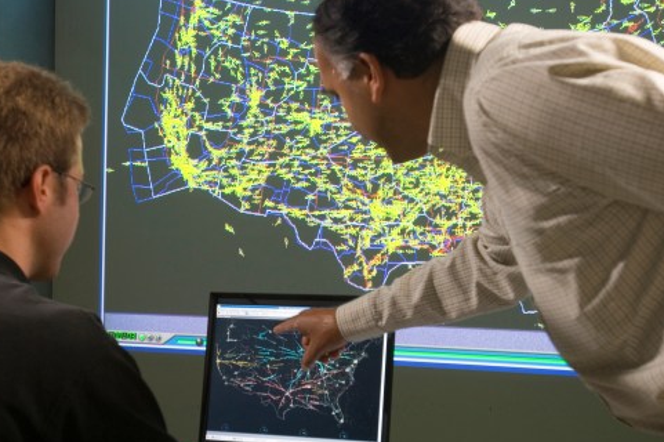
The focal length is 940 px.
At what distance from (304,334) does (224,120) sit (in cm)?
152

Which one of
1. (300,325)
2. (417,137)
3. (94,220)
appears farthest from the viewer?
(94,220)

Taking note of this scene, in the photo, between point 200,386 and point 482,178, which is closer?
point 482,178

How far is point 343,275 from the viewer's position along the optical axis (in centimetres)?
315

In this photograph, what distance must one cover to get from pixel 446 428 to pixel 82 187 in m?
1.93

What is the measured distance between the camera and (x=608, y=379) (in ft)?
4.43

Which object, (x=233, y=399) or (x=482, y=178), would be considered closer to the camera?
(x=482, y=178)

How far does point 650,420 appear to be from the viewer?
1330 millimetres

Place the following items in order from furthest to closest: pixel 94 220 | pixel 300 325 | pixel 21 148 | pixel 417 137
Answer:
pixel 94 220
pixel 300 325
pixel 417 137
pixel 21 148

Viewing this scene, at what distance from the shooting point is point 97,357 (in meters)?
1.15

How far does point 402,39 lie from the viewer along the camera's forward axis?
56.8 inches

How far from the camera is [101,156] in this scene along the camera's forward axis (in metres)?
3.41

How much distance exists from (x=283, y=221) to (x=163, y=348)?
0.64 meters

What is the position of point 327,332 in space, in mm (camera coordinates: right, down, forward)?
(-8, 220, 1863)

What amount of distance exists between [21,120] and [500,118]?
659 millimetres

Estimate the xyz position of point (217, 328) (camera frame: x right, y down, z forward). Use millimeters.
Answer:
(-250, 234, 2043)

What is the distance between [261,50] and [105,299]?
3.47 feet

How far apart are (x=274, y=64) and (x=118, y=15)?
0.65 meters

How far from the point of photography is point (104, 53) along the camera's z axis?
135 inches

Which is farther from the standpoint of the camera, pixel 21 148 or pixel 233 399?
pixel 233 399

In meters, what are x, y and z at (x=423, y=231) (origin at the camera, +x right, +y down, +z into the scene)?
(0.30, 0.03, 3.08)

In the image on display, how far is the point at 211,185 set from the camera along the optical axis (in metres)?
3.29

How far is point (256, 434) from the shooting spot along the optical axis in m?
1.98
